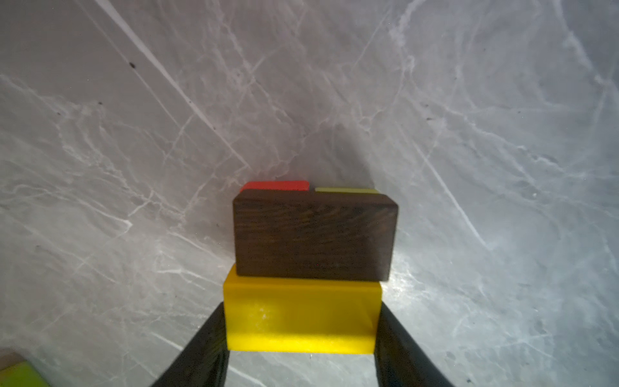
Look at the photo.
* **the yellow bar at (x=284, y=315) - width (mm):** 29
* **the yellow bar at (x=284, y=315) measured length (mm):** 58
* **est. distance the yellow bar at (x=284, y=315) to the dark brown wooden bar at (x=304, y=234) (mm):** 30
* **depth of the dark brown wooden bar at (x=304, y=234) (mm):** 79
